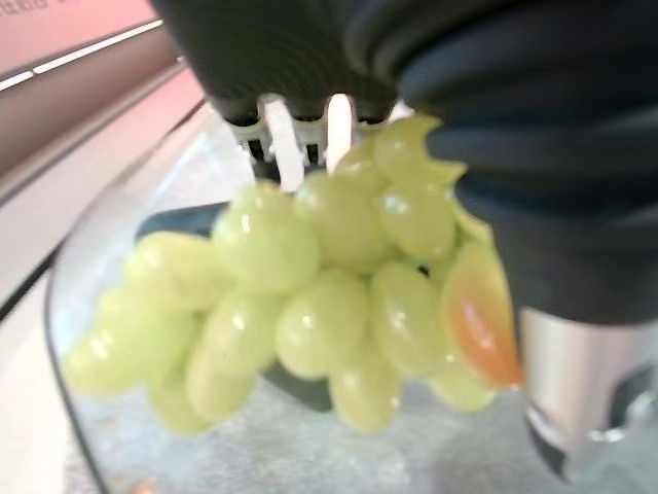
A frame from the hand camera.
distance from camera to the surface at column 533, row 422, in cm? 7.8cm
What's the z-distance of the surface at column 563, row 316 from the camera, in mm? 62mm
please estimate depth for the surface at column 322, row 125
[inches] 3.8in
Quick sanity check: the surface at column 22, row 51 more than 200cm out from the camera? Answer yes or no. no
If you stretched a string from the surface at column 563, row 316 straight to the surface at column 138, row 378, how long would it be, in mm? 102mm
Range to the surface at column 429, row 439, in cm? 45.3cm
